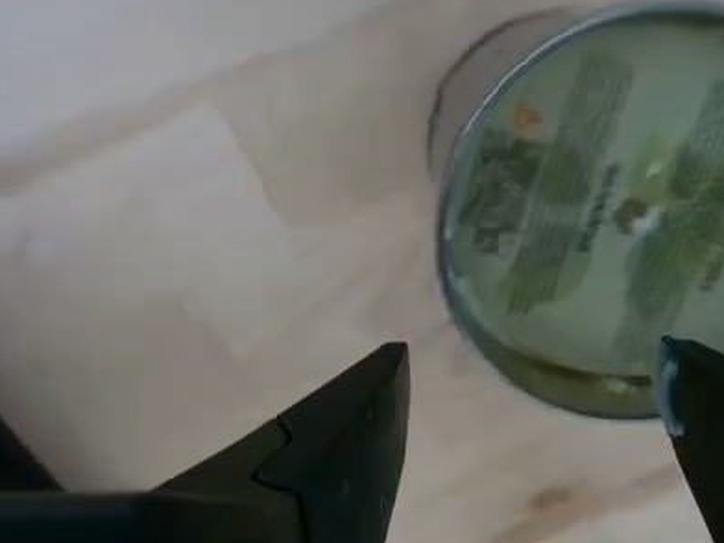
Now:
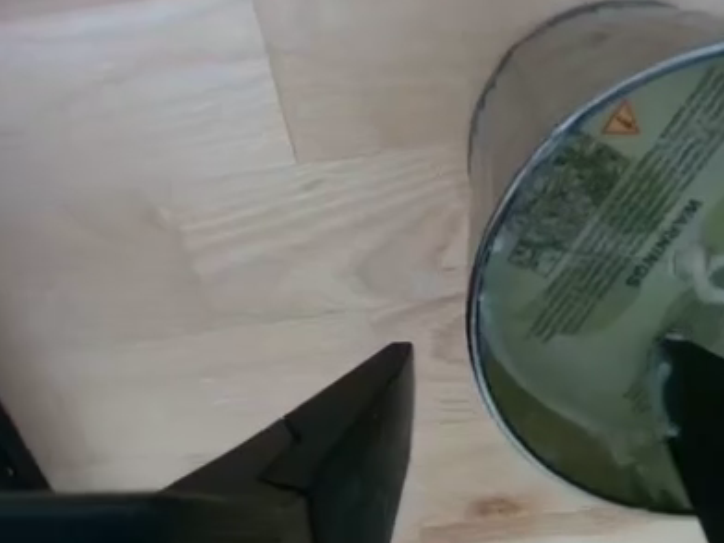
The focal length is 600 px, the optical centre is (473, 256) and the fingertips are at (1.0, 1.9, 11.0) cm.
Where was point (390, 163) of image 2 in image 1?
[369, 218]
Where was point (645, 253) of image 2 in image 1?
[587, 219]
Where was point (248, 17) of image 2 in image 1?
[221, 126]
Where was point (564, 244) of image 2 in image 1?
[514, 226]
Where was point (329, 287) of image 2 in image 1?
[346, 335]
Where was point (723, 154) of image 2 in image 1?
[624, 119]
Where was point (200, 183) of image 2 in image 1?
[213, 276]
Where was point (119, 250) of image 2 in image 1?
[160, 350]
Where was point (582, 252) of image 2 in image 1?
[531, 229]
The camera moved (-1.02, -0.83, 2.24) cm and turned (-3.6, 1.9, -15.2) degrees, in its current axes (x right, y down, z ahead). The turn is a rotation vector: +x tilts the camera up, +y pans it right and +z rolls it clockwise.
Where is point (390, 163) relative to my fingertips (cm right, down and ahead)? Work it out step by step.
Same point in image 1: (369, 218)
Lens distortion: small
With the camera's turn undone = (369, 218) rotated by (3.6, -1.9, 15.2) degrees = (367, 151)
Shift in x = 367 − 390 = -23 px
Pixels from centre = 367 − 473 = -106 px
Depth = (focal length × move right − pixels from centre × move ahead) / shift = (600 × (-1.02) − (-106) × 2.24) / (-23) = (-612 − (-237.44)) / (-23) = -374.56 / (-23) = 16.3 cm
Right of the camera = (x − centre x) × depth / focal length = (390 − 473) × 16.3 / 600 = -2.3 cm
Down from the camera = (y − centre y) × depth / focal length = (163 − 256) × 16.3 / 600 = -2.5 cm
Offset = (right, down, depth) − fingertips = (-2.3, -2.5, 16.3) − (1.0, 1.9, 11.0) = (-3.3, -4.4, 5.3) cm
Between the fingers? no
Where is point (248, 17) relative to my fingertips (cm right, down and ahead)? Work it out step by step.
Same point in image 1: (221, 126)
Lens distortion: small
With the camera's turn undone = (221, 126) rotated by (3.6, -1.9, 15.2) degrees = (242, 18)
Shift in x = 242 − 248 = -6 px, too small to triangulate
Estimated depth ≈ 15.3 cm
Right of the camera = (x − centre x) × depth / focal length = (248 − 473) × 15.3 / 600 = -5.7 cm
Down from the camera = (y − centre y) × depth / focal length = (17 − 256) × 15.3 / 600 = -6.1 cm
Offset = (right, down, depth) − fingertips = (-5.7, -6.1, 15.3) − (1.0, 1.9, 11.0) = (-6.7, -8.0, 4.3) cm
Between the fingers? no
